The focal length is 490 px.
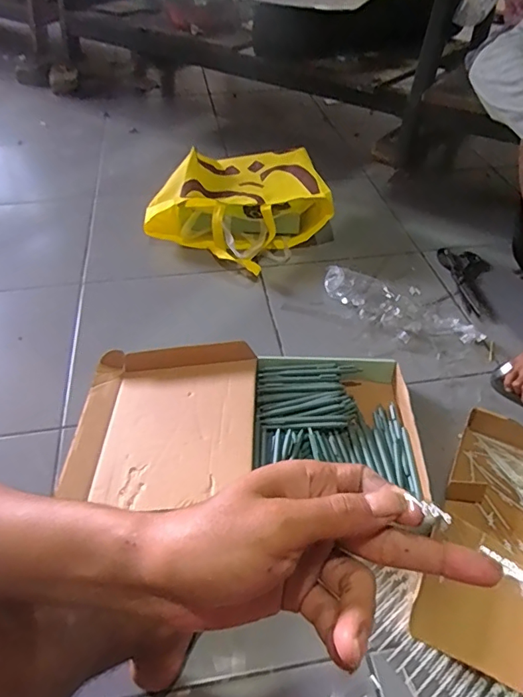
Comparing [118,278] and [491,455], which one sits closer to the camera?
[491,455]

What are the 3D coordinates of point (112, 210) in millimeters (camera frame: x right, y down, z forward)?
(-401, -371, 1322)

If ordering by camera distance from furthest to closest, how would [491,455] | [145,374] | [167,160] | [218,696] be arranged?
[167,160], [145,374], [491,455], [218,696]

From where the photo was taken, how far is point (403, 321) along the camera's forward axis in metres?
1.002

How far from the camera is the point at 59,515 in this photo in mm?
260

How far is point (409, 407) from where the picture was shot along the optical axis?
811mm

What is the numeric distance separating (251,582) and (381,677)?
0.483 m

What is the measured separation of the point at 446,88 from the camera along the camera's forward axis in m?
1.280

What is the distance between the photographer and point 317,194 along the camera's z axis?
1164 millimetres

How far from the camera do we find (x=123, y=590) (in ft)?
0.787

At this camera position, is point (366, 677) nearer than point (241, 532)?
No

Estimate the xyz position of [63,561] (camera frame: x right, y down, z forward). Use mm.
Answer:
(-100, 108, 249)

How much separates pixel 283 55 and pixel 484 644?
5.205 feet

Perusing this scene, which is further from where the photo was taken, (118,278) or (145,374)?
(118,278)

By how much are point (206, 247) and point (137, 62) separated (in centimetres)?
147.2

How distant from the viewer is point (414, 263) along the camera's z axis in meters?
1.147

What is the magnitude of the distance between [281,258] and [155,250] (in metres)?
0.304

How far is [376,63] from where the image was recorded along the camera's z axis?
1.473 m

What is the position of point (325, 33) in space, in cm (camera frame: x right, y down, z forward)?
(19.4, -95.5, 149.0)

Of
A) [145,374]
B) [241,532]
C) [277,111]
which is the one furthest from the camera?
[277,111]

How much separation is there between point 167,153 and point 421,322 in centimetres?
89.8

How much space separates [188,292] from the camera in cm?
109.6

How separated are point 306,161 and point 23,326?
0.804 metres
